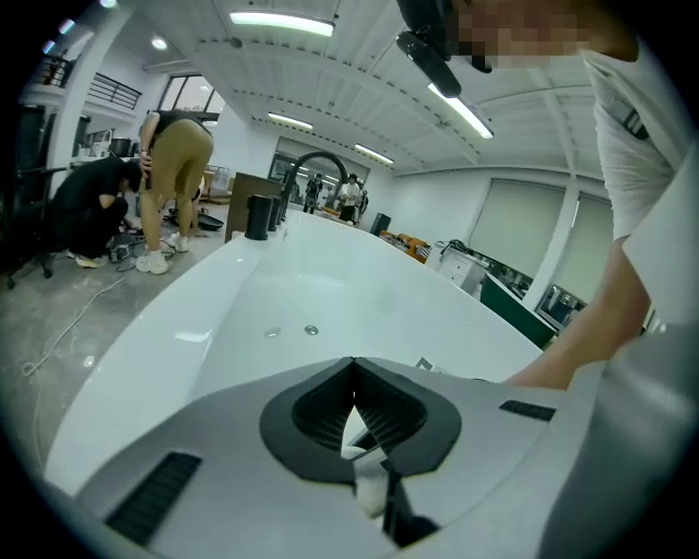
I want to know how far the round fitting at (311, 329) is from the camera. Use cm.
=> 77.5 cm.
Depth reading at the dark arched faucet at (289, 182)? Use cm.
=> 52.4 cm.
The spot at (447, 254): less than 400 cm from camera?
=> Yes.
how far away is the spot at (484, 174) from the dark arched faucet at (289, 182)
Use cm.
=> 402.6 cm.
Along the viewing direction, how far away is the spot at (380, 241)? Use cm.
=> 116.2 cm.
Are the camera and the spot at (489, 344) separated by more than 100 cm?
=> No.
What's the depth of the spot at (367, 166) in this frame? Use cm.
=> 486.7 cm.
